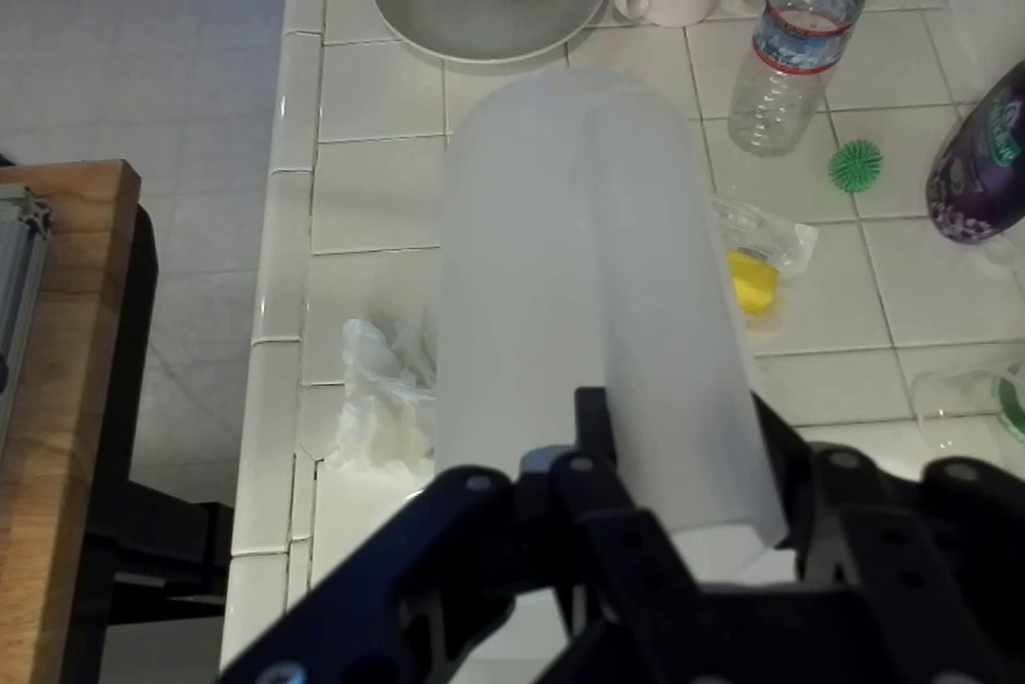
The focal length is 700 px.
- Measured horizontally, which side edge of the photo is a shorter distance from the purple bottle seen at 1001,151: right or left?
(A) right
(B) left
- A
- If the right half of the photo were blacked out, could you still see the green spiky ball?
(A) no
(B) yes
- A
